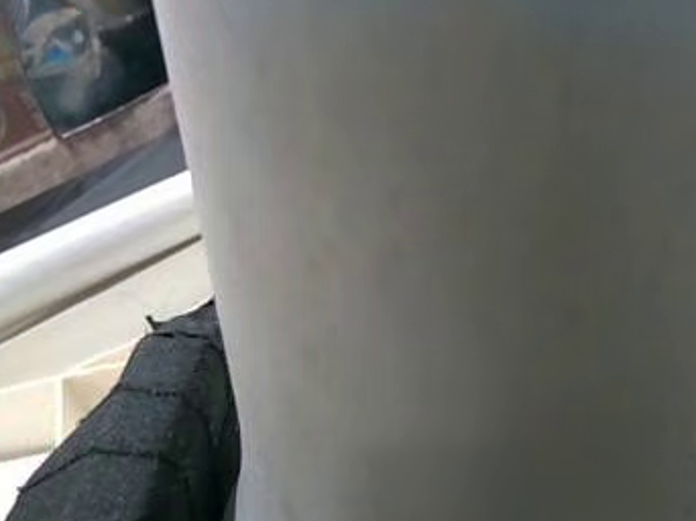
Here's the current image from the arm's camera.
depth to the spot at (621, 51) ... 5.4 centimeters
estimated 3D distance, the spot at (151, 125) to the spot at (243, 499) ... 103.5 centimeters
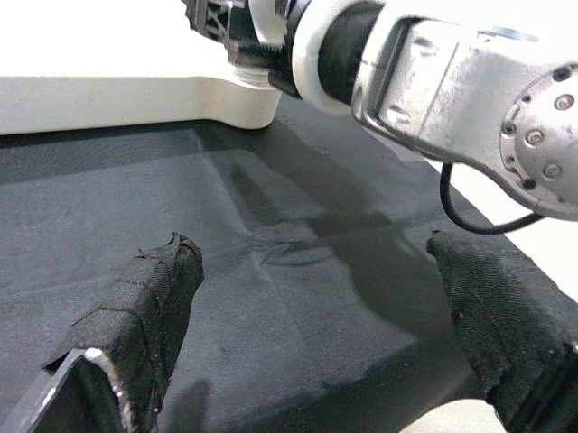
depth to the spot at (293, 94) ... 20.9 centimeters
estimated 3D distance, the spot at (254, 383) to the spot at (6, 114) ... 20.7 centimeters
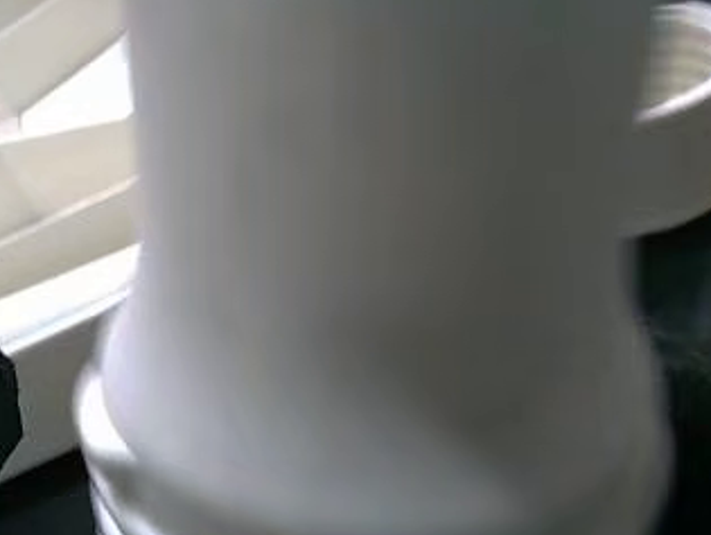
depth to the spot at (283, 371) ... 5.7 centimeters
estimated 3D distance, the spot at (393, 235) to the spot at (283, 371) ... 1.1 centimeters
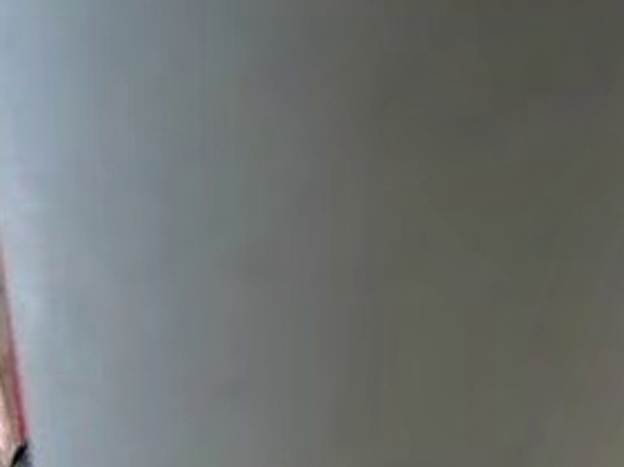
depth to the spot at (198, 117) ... 4.4 centimeters
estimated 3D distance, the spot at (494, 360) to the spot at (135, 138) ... 2.1 centimeters
